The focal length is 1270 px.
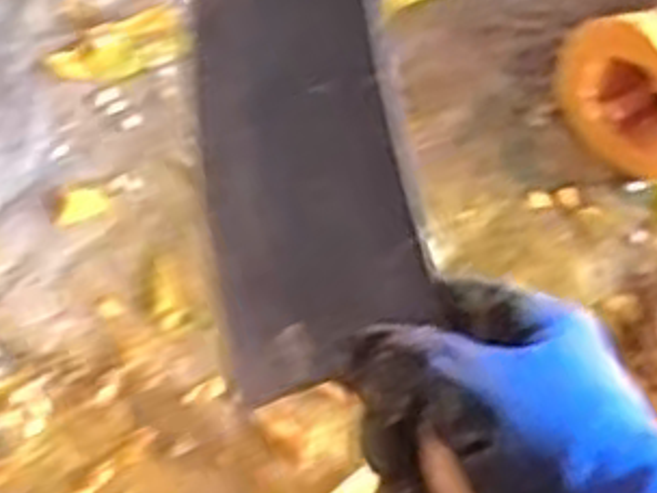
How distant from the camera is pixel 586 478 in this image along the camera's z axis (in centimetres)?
34.8

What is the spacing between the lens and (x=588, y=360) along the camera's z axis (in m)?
0.383

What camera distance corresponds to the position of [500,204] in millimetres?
717

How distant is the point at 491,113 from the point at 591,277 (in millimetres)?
137

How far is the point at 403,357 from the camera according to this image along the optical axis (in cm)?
38.8

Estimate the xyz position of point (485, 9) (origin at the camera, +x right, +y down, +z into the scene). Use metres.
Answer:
(0.102, -0.153, 0.824)

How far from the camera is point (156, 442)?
0.620m

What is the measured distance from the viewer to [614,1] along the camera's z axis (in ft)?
2.741

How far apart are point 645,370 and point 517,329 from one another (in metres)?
0.272

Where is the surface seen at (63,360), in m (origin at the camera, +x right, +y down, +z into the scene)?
(-0.134, 0.058, 0.656)

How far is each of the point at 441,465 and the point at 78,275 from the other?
35.2 cm

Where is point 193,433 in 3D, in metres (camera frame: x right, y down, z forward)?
(-0.065, 0.091, 0.620)

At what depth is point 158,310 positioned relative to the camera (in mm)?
668

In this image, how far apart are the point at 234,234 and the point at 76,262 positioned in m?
0.259

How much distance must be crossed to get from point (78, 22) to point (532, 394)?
538 millimetres

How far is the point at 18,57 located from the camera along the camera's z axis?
802 millimetres

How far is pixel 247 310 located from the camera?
45.2 centimetres

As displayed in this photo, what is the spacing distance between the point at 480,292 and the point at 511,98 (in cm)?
39.0
